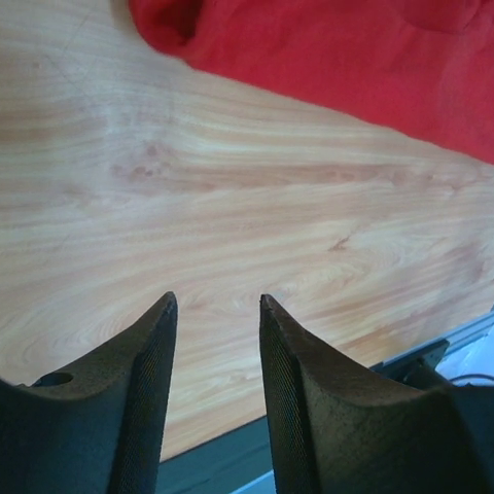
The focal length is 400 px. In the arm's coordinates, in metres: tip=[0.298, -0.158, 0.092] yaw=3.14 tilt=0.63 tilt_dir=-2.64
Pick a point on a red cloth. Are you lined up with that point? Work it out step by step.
Red cloth: at (443, 71)
Where the gripper would land, going straight down: (128, 213)
Gap right in the image ≈ 0.220 m
Gap up in the image ≈ 0.055 m
Image right, in the arm's axes = (cos(yaw), sin(yaw)) = (cos(3.14), sin(3.14)) = (-1.000, 0.002)
Image up, in the arm's axes = (-sin(yaw), cos(yaw)) = (-0.002, -1.000)
Move = gap right × image right + gap up × image up = 0.220 × (-1.000, 0.002) + 0.055 × (-0.002, -1.000) = (-0.220, -0.055) m
New position = tip + move = (0.298, -0.158) + (-0.220, -0.055) = (0.078, -0.213) m
Distance to move = √((-0.220)² + (-0.055)²) = 0.227 m
Lined up (within 0.02 m)? 0.227 ≥ 0.02, so no
